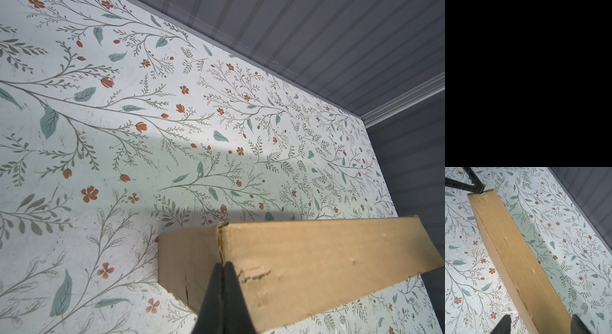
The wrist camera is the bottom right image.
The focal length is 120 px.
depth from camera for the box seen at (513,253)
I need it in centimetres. 18.4 centimetres
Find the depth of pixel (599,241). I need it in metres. 0.464 metres
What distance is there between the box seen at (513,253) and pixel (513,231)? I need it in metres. 0.040 metres
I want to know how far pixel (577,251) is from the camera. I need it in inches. 16.6 inches
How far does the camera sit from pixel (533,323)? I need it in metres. 0.146 metres
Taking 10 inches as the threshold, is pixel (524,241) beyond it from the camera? no
